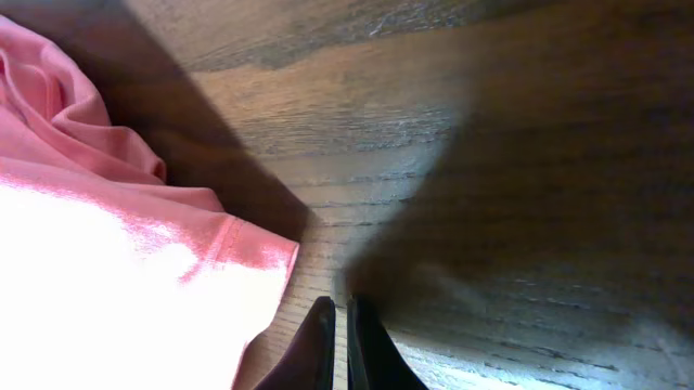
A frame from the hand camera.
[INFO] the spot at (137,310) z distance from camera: 11.4cm
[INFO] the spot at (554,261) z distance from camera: 6.0cm
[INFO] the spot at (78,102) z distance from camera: 12.1cm
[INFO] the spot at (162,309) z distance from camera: 11.1cm
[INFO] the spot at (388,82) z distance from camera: 6.4cm
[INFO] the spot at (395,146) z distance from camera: 6.8cm
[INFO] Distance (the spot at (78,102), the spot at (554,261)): 14.9cm
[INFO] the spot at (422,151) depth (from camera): 6.6cm
